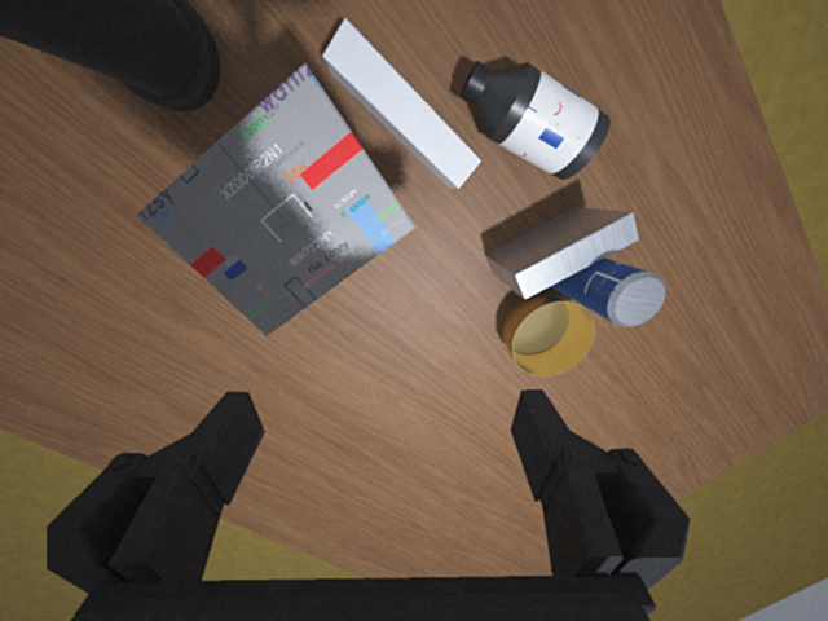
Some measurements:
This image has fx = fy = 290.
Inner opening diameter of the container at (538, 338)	10.4 cm
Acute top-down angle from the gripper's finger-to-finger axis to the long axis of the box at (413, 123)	40°
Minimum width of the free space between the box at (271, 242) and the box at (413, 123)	3.4 cm
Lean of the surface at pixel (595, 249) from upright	90°
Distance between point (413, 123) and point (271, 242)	21.4 cm
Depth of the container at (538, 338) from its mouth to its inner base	4.5 cm
